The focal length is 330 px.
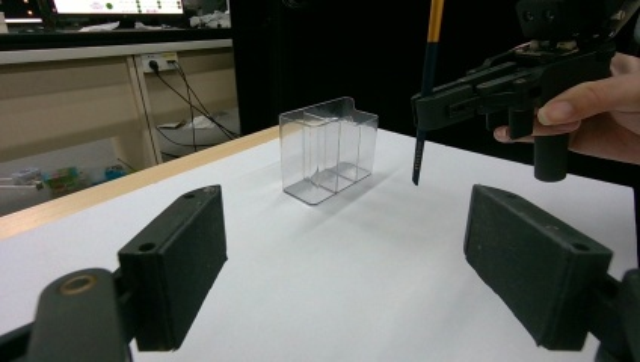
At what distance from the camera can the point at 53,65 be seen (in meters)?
1.211

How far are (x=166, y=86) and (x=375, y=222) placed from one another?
1480mm

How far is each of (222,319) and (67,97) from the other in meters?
1.443

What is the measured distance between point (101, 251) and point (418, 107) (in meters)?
0.318

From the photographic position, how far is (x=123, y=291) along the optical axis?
64mm

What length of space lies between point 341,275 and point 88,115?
1.491m

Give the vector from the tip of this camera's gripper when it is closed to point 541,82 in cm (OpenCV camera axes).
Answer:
(13.6, -7.2, 10.0)

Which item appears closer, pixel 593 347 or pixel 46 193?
pixel 593 347

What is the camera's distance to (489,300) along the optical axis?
27.3 cm

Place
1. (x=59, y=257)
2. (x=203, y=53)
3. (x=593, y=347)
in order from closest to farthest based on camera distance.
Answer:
(x=593, y=347) → (x=59, y=257) → (x=203, y=53)

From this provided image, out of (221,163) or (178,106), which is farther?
(178,106)

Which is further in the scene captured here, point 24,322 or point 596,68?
point 24,322

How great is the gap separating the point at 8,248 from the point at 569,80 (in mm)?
497

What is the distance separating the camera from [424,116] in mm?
234

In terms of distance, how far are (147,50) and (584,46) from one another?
1.507 meters

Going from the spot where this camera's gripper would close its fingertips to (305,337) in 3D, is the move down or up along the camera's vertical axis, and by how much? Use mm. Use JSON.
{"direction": "down", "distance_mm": 108}

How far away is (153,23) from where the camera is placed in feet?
5.383

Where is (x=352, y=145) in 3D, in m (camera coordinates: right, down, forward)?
(0.040, -0.044, 0.406)

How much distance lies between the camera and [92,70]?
1308mm

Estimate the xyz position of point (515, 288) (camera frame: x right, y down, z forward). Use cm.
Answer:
(4.9, 2.7, 8.2)

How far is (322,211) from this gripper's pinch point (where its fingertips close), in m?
0.276

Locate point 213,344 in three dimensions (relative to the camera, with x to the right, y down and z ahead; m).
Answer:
(-0.076, 0.117, 0.233)

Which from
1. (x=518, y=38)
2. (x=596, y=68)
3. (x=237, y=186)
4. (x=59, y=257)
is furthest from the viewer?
(x=518, y=38)

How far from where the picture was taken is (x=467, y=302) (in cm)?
27.2

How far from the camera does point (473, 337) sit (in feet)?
0.797

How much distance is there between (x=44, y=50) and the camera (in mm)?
1117

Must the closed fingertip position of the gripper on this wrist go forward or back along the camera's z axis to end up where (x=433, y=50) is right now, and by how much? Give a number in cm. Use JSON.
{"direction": "forward", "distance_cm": 10.7}
